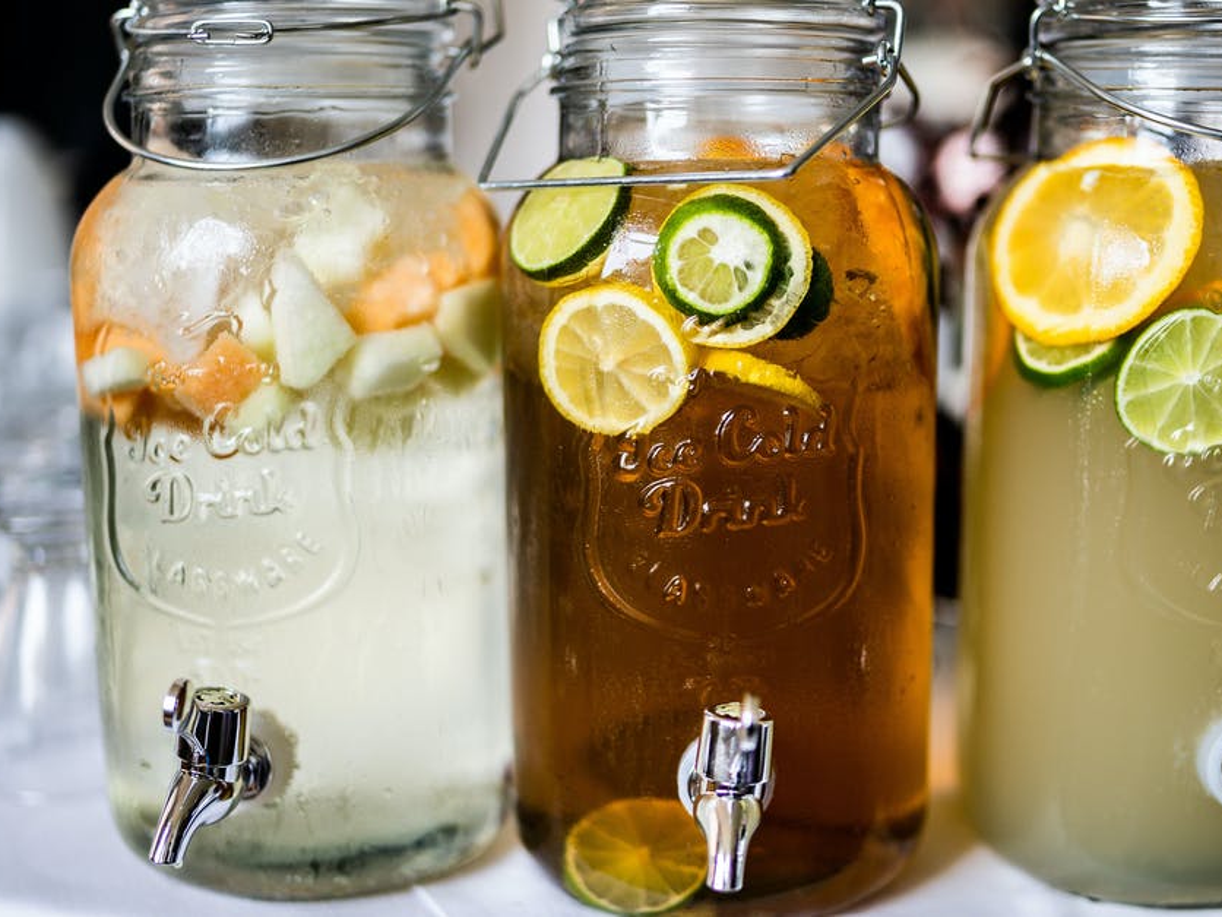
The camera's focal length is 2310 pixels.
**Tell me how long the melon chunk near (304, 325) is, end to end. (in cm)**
About 5 centimetres

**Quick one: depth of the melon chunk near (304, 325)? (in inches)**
About 31 inches

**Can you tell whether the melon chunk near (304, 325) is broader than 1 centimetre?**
Yes

